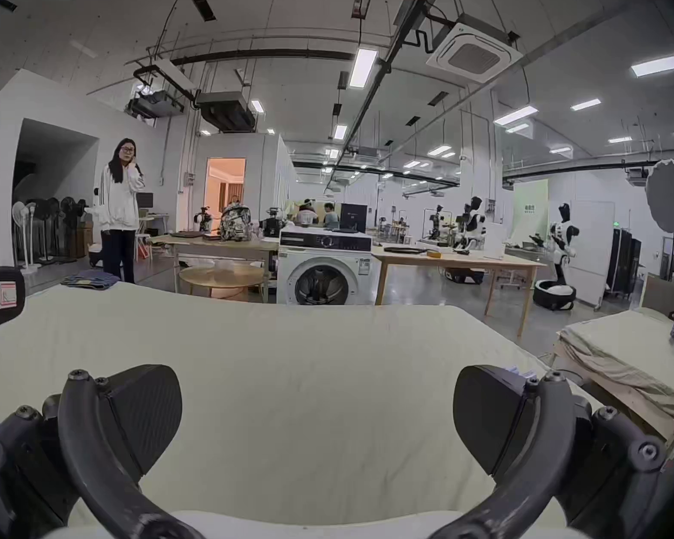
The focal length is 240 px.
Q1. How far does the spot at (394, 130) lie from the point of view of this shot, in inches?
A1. 331.0 inches

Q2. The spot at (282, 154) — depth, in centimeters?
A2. 655.7 centimeters

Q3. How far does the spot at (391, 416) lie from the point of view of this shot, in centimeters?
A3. 45.2 centimeters

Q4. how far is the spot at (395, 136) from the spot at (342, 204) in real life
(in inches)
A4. 145.2 inches

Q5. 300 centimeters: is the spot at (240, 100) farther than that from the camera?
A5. yep

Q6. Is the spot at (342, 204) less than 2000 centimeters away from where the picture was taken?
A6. yep

